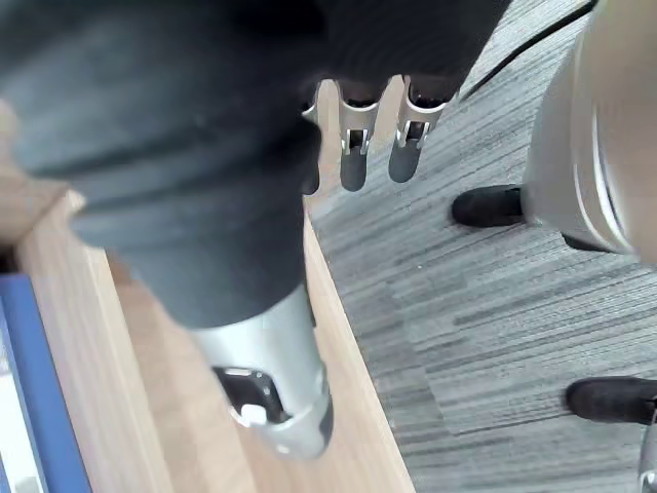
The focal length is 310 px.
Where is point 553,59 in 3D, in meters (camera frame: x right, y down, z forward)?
(0.385, -0.326, 0.504)

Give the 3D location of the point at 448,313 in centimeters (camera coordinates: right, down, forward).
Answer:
(24.7, 10.6, 59.6)

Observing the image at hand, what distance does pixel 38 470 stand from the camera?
0.296 meters

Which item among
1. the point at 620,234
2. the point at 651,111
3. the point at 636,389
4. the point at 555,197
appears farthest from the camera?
the point at 636,389

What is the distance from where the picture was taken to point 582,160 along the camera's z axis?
0.501 ft

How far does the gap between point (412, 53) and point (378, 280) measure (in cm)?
60.5

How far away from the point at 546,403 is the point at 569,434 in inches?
2.29

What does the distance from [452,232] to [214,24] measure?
1.988 ft

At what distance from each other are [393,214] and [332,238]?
147 millimetres

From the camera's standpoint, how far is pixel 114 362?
29.8 centimetres

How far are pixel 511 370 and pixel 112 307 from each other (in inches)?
24.19

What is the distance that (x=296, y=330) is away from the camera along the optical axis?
0.068 meters

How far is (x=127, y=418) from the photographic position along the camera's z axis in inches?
11.51

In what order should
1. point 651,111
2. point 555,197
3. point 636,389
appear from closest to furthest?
point 651,111 < point 555,197 < point 636,389

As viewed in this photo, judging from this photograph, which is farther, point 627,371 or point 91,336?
point 627,371

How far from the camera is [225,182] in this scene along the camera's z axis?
1.89 inches

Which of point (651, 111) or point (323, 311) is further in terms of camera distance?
point (323, 311)

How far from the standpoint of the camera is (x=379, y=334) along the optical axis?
2.165 feet

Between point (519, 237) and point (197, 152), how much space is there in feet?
2.006

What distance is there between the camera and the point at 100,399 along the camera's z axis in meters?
0.309

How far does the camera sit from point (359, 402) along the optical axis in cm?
61.7

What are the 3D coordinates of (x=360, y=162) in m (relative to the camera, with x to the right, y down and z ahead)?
(0.025, -0.057, 0.185)

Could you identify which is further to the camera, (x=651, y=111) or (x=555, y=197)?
(x=555, y=197)
